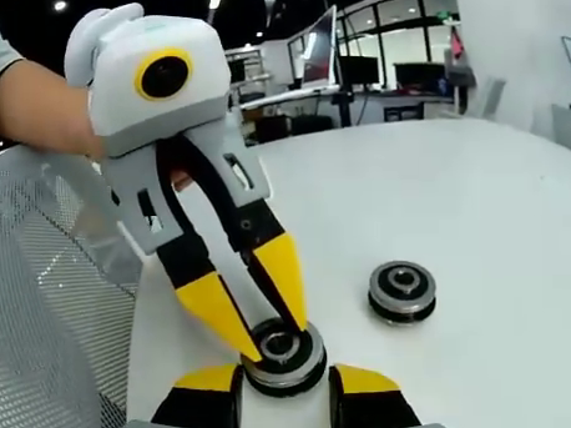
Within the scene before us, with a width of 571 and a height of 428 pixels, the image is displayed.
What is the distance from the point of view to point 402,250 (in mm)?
198

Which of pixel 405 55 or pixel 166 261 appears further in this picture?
pixel 405 55

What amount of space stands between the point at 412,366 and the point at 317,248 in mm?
124

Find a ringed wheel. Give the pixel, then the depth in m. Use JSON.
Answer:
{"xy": [402, 290], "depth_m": 0.134}

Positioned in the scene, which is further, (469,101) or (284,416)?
(469,101)

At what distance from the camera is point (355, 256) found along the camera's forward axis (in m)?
0.200

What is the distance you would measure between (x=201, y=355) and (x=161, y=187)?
0.099 m

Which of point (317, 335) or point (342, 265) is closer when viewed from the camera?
point (317, 335)

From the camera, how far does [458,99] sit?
6.166 feet

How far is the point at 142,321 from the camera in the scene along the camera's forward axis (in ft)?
0.538

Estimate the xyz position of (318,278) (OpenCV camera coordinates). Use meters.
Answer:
(0.024, 0.046, 0.184)

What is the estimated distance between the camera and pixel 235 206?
0.427ft

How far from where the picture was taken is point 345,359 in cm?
12.2

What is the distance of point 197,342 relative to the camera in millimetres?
145

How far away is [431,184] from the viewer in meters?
0.304

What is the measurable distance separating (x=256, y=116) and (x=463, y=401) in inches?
157.81

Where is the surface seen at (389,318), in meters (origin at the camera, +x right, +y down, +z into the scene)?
(0.060, 0.059, 0.133)

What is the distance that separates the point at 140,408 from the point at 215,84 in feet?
0.597
